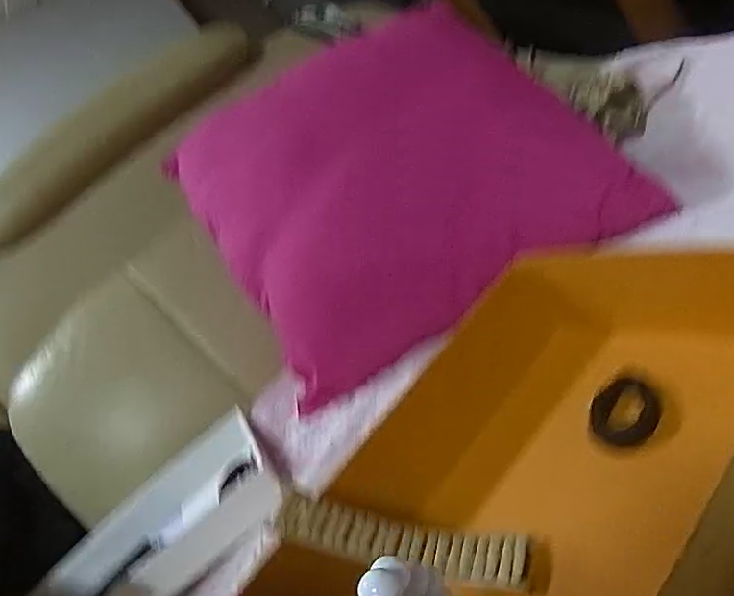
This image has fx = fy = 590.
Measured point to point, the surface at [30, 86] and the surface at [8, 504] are 4077 mm apart.
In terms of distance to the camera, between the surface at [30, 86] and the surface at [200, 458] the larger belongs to the surface at [30, 86].
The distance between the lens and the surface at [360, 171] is 501 mm.
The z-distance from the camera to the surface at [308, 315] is 493 mm.
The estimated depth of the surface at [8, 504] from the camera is 570 mm.
